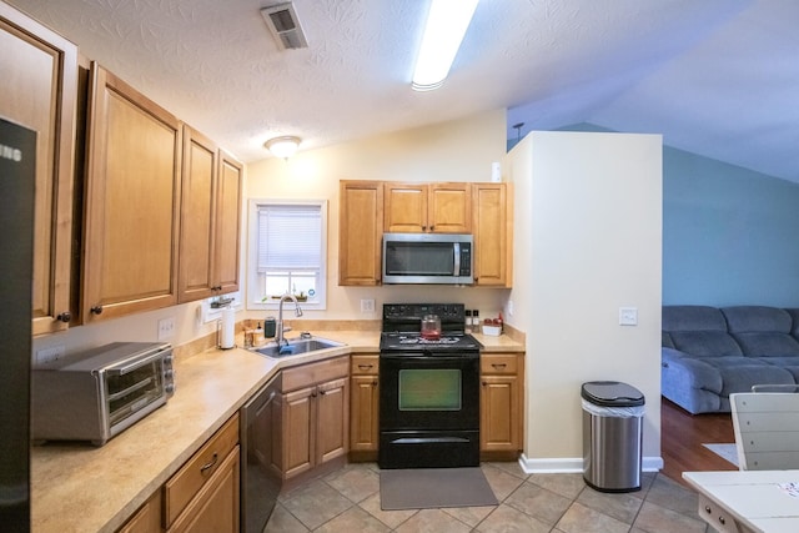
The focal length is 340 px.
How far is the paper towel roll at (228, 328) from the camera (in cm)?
245.9
